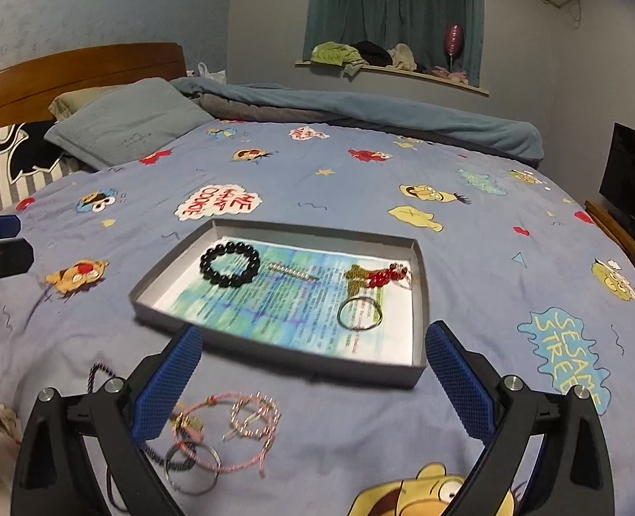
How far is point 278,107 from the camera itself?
3.623 feet

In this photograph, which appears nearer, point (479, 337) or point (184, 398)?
point (184, 398)

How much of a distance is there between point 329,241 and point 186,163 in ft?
1.765

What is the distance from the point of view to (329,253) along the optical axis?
0.370 metres

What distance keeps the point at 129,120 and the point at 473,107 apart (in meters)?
2.338

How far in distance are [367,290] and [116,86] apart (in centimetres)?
140.1

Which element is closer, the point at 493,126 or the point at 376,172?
the point at 376,172

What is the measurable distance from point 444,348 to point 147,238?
1.454ft

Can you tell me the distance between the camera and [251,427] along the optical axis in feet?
0.588

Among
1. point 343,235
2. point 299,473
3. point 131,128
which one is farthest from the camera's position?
point 131,128

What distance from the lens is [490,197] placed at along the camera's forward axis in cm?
56.9

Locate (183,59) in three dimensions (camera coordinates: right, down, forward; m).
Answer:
(-0.901, -1.339, 1.371)

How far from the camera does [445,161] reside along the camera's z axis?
783 millimetres

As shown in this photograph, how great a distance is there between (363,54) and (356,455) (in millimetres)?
2481

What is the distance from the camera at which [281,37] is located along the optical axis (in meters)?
1.790

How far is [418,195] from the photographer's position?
549 mm

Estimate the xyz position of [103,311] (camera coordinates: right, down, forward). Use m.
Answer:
(-0.251, 0.066, 0.254)

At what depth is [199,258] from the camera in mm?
361

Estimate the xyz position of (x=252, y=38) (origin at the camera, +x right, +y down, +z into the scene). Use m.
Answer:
(-0.554, -1.903, 1.824)

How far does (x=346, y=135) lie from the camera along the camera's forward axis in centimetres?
97.8

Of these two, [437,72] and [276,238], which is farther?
[437,72]

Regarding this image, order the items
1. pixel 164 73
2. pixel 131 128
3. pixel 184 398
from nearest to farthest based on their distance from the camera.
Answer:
pixel 184 398 → pixel 131 128 → pixel 164 73

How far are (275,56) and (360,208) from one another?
2.198 metres
